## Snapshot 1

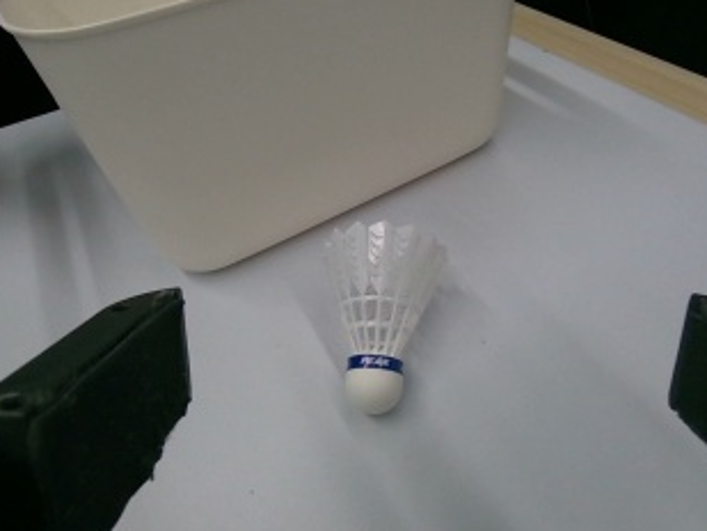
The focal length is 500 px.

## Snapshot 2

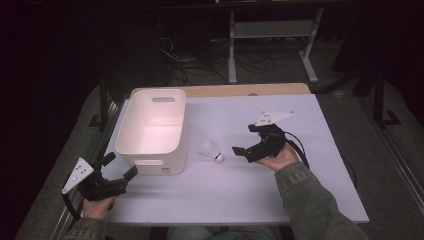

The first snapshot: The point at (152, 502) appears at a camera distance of twenty-two centimetres.
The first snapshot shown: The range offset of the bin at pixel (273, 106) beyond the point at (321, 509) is three centimetres.
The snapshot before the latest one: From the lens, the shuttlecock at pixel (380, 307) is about twenty-two centimetres away.
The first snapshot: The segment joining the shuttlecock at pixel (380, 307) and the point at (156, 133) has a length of twelve centimetres.
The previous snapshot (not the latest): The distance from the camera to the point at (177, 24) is nineteen centimetres.
